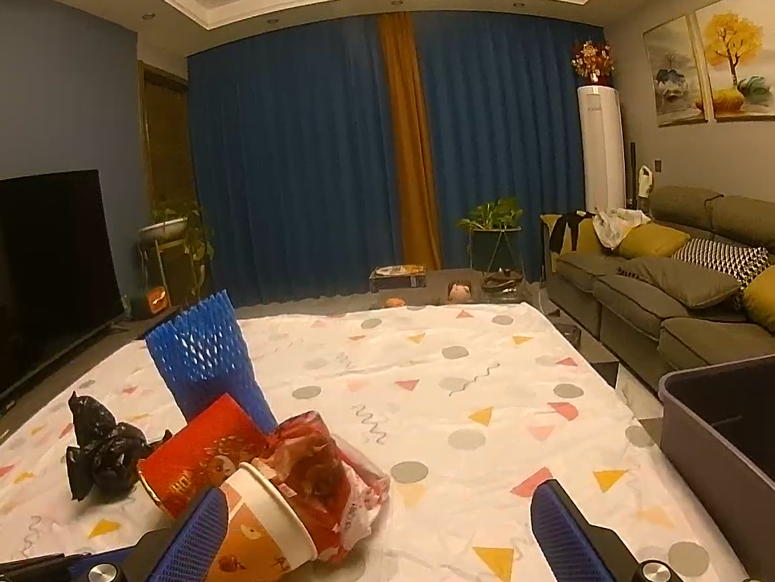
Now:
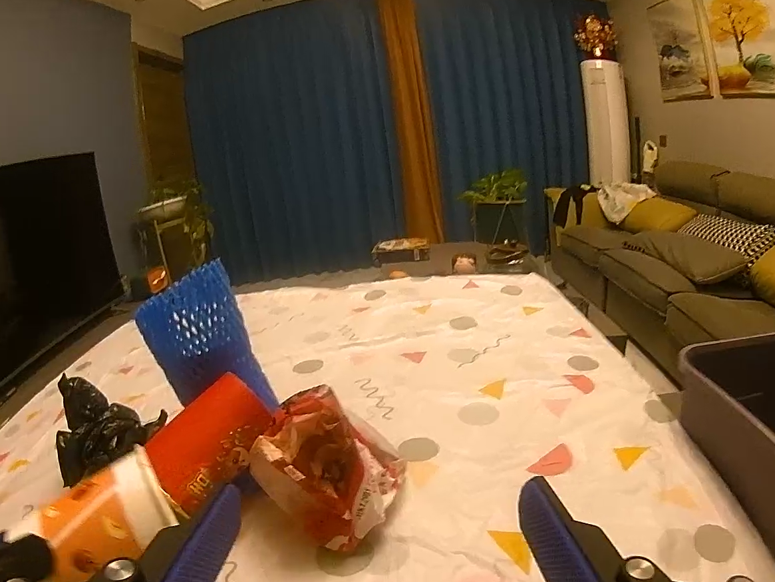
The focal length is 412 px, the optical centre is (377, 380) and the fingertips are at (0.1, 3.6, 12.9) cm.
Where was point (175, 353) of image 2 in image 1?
[183, 378]
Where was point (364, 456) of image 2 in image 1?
[350, 475]
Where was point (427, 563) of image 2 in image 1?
[415, 575]
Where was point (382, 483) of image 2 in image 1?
[367, 499]
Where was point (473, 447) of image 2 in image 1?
[460, 471]
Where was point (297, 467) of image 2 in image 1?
[289, 485]
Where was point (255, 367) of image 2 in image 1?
[257, 392]
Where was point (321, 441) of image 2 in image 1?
[311, 462]
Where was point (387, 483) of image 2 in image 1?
[372, 500]
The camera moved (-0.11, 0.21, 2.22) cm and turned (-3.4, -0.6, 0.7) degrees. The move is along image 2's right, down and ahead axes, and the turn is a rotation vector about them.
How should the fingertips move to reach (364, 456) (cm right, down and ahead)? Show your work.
In image 1: (350, 475)
Lens distortion: small
With the camera's turn undone = (350, 475) rotated by (3.4, 0.6, -0.7) degrees = (356, 450)
Disparity in x = 356 − 364 = -8 px, too small to triangulate
Depth by eye ≈ 22.3 cm
Right of the camera = (x − centre x) × depth ÷ focal length = (364 − 377) × 22.3 ÷ 412 = -0.7 cm
Down from the camera = (y − centre y) × depth ÷ focal length = (456 − 380) × 22.3 ÷ 412 = 4.1 cm
Offset = (right, down, depth) − fingertips = (-0.7, 4.1, 22.3) − (0.1, 3.6, 12.9) = (-0.8, 0.5, 9.4) cm
Would closing now pinch that exact spot? no
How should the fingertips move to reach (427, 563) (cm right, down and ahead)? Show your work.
In image 1: (415, 575)
Lens distortion: too large to triangulate
Depth by eye ≈ 20.9 cm
Right of the camera ≈ 2.8 cm
Down from the camera ≈ 10.0 cm
Offset = (right, down, depth) − fingertips = (2.8, 10.0, 20.9) − (0.1, 3.6, 12.9) = (2.7, 6.4, 8.0) cm
Would closing now pinch that exact spot? no
